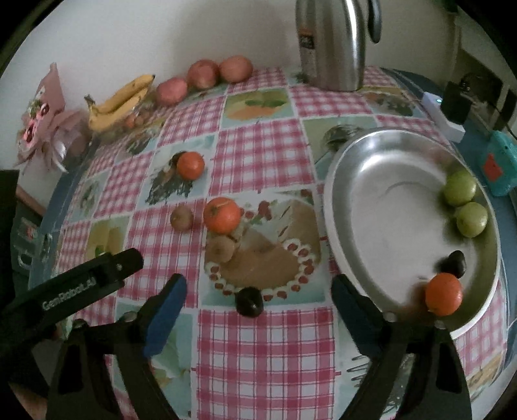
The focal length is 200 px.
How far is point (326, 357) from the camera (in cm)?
12.8
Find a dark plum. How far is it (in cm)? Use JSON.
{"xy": [249, 301], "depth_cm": 14.7}
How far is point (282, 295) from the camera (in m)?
0.16
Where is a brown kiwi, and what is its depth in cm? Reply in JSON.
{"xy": [182, 218], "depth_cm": 19.5}
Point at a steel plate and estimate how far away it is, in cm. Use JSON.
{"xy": [371, 206], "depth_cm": 17.8}
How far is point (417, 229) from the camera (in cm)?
15.6
